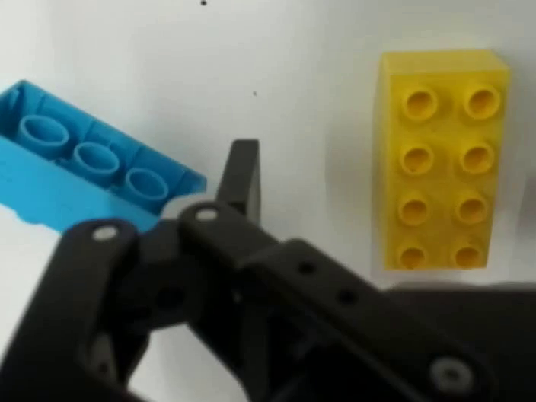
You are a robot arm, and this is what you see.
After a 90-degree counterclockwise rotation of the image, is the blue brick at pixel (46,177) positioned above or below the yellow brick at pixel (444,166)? below
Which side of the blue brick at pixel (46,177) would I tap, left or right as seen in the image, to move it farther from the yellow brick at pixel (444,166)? right
